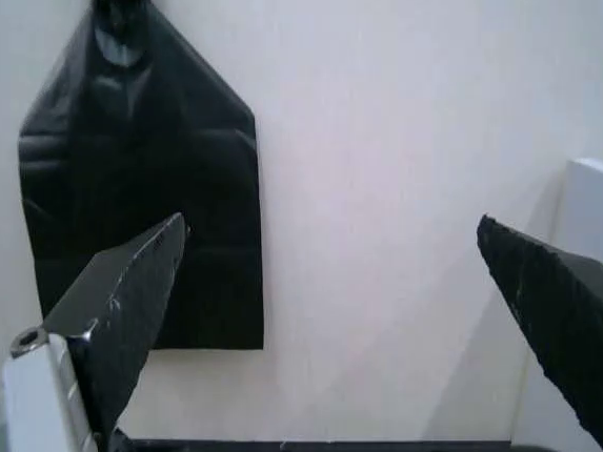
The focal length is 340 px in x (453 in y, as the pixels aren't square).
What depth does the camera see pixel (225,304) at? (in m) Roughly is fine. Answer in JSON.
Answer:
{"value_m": 0.46}
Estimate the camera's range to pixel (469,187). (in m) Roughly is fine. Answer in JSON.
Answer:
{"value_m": 0.43}
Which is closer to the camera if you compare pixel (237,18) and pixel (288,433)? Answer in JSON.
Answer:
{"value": "pixel (237,18)"}
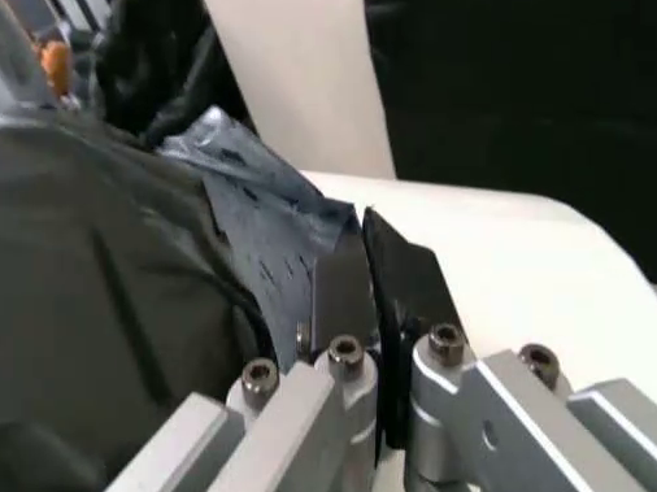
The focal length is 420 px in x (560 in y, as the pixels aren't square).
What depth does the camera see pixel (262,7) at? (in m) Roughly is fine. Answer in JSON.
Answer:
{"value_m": 0.63}
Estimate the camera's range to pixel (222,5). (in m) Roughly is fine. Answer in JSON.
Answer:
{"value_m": 0.72}
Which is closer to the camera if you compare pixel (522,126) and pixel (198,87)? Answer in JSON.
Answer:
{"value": "pixel (522,126)"}
